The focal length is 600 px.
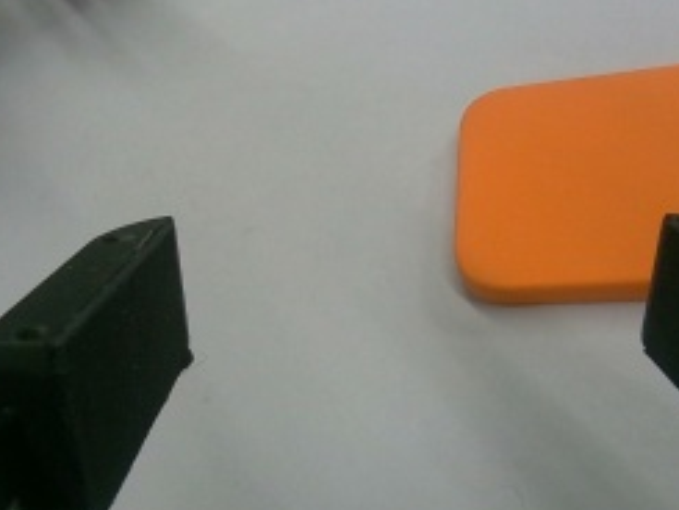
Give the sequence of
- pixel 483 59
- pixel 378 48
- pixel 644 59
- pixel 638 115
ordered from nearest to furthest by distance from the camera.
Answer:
pixel 638 115, pixel 644 59, pixel 483 59, pixel 378 48

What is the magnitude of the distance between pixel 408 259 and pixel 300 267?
0.121 feet

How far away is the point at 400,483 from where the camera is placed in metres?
0.15

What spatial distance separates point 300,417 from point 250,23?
190mm

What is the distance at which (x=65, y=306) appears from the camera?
75 mm

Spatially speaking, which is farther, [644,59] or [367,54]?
[367,54]

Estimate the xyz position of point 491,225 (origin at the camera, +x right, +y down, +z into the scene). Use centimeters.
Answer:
(4.4, -0.8, 17.2)

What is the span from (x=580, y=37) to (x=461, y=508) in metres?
0.17

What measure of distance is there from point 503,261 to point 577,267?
0.065 ft

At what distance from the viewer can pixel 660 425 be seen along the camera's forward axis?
0.14 m

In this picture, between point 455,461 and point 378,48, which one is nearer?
point 455,461

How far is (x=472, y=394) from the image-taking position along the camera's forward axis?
159 mm

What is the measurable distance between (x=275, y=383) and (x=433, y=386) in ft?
0.16

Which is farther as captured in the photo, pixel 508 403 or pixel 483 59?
pixel 483 59

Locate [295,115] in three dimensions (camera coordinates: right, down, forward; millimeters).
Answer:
(-17, -55, 241)

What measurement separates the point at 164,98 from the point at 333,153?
9.8cm

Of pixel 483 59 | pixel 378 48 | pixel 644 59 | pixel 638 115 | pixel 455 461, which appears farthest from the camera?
pixel 378 48

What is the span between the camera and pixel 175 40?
0.29 meters

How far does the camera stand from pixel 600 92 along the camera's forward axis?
183mm

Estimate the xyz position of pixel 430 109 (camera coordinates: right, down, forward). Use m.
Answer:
(0.033, -0.053, 0.217)

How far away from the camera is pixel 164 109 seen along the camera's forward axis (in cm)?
27.0

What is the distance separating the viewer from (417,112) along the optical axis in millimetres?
219

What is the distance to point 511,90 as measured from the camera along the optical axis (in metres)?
0.20
